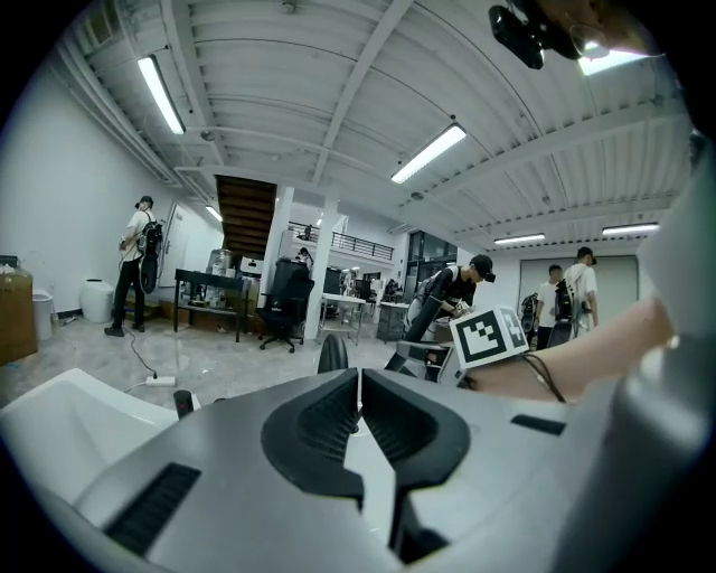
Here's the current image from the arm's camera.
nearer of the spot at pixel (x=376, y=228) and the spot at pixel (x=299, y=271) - the spot at pixel (x=299, y=271)
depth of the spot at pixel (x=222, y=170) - 7.2 ft
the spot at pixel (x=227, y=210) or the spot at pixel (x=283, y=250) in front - the spot at pixel (x=227, y=210)
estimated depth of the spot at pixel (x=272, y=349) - 6.8 ft
